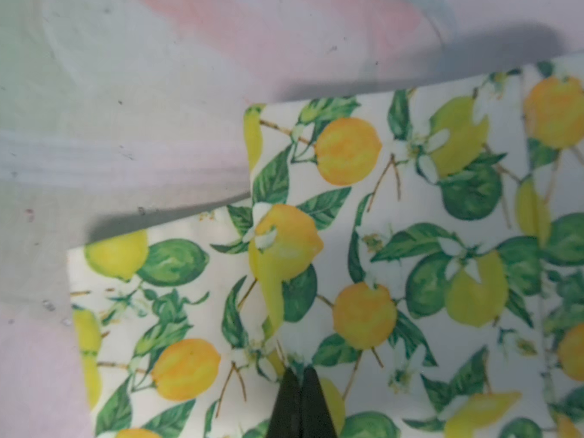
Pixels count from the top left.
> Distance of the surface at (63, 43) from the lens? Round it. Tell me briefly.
It's about 12 centimeters away.
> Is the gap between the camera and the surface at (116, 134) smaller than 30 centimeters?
Yes.
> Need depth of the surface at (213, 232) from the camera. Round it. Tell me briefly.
Roughly 11 centimeters from the viewpoint.
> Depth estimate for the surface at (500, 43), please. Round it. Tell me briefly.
The camera is 13 centimeters from the surface at (500, 43).
